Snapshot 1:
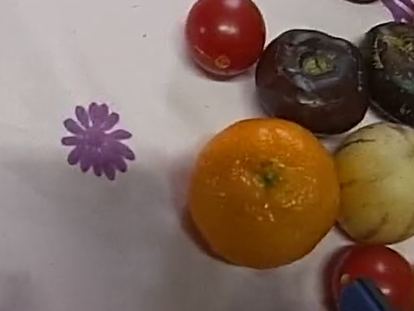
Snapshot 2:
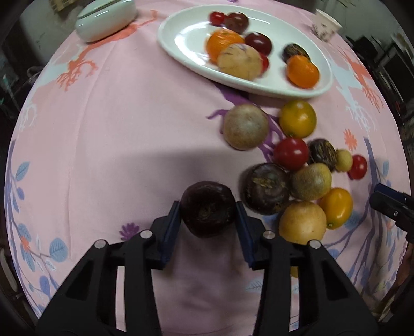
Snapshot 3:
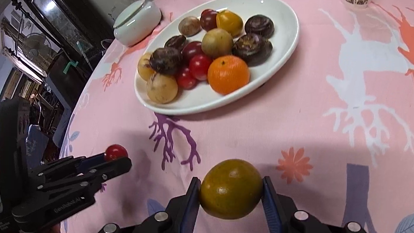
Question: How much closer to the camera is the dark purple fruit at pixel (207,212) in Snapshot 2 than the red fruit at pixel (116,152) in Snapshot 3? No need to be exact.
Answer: 3 inches.

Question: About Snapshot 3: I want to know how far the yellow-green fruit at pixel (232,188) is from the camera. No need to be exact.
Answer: 4 inches.

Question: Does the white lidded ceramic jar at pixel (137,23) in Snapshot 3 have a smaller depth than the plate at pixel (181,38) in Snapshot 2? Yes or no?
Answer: No.

